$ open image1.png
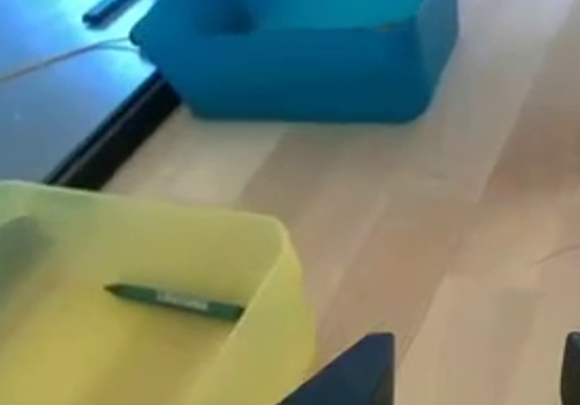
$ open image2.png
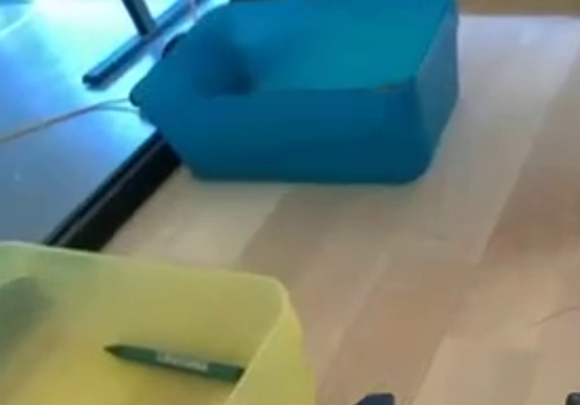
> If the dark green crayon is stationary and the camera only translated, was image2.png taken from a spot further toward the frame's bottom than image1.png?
No
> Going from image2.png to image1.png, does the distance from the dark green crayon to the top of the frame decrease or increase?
Decrease
